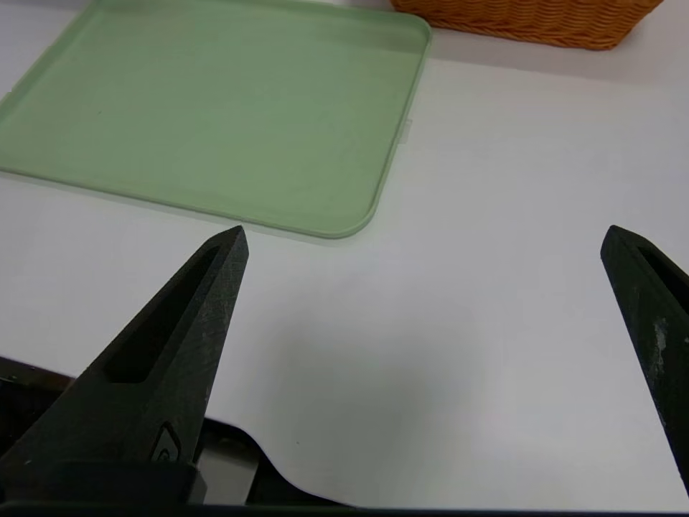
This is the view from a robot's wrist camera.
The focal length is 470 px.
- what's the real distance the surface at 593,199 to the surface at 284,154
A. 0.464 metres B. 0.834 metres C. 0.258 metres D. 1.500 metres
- C.
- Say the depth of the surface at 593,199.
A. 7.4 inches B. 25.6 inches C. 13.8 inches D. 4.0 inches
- C.
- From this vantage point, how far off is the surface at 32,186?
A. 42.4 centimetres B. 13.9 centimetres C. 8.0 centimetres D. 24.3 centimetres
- A.
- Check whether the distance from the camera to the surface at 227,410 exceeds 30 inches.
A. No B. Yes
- A.
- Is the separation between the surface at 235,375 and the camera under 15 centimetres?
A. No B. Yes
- A.
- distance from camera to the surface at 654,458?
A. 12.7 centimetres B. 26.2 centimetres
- B.
